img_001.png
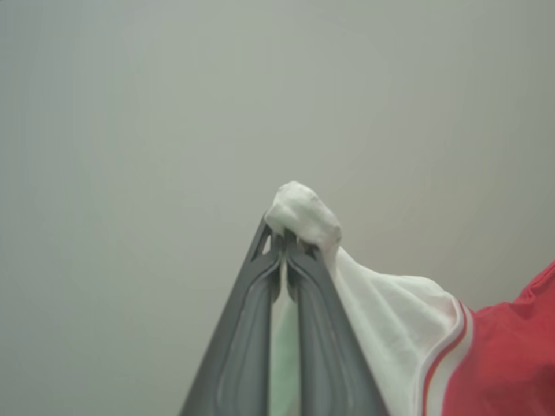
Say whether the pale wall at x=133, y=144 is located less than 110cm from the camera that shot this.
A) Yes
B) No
A) Yes
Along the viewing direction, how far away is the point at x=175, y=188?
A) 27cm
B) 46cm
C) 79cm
B) 46cm
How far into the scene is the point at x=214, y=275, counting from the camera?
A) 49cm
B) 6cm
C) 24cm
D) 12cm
A) 49cm
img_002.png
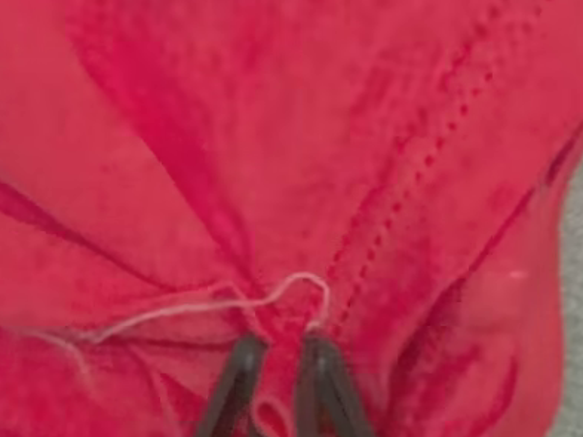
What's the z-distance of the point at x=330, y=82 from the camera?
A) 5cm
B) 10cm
B) 10cm
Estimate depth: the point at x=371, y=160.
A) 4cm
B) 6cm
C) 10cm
C) 10cm
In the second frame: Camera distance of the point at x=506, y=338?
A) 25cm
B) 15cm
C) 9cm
C) 9cm
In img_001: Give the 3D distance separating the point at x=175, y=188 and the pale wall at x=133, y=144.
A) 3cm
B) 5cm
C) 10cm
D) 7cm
C) 10cm
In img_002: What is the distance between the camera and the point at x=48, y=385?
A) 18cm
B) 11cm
B) 11cm
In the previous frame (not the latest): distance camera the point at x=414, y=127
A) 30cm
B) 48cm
B) 48cm
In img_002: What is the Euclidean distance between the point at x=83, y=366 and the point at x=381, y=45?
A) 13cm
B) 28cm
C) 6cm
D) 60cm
C) 6cm
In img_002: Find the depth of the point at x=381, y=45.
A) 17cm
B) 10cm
B) 10cm
